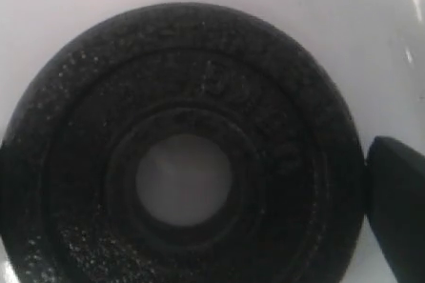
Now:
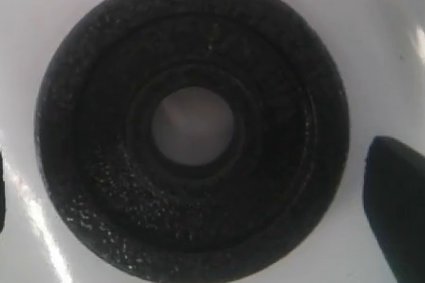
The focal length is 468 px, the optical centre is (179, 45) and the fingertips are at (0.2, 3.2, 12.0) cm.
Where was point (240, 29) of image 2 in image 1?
[238, 65]
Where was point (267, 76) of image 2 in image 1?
[269, 121]
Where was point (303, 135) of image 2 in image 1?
[312, 189]
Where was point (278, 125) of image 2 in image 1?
[283, 177]
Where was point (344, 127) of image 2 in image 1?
[359, 179]
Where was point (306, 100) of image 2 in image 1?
[314, 148]
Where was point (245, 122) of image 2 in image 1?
[245, 175]
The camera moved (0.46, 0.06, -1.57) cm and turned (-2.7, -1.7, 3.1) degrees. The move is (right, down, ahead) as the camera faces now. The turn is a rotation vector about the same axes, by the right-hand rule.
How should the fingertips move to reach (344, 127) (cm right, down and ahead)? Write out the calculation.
Same point in image 1: (359, 179)
Lens distortion: small
Corrected for the turn = (359, 179) rotated by (2.7, 1.7, -3.1) degrees = (379, 147)
Disparity in x = 379 - 344 = 35 px
Pixels from centre = 379 - 179 = 200 px
Depth = (focal length * move right - pixels from centre * move ahead) / disparity = (468 * 0.46 - 200 * (-1.57)) / 35 = (215.28 - (-314)) / 35 = 529.28 / 35 = 15.1 cm
Right of the camera = (x - centre x) * depth / focal length = (344 - 179) * 15.1 / 468 = 5.3 cm
Down from the camera = (y - centre y) * depth / focal length = (127 - 45) * 15.1 / 468 = 2.6 cm
Offset = (right, down, depth) - fingertips = (5.3, 2.6, 15.1) - (0.2, 3.2, 12.0) = (5.1, -0.6, 3.1) cm
If I closed now, would that point be between the fingertips? no
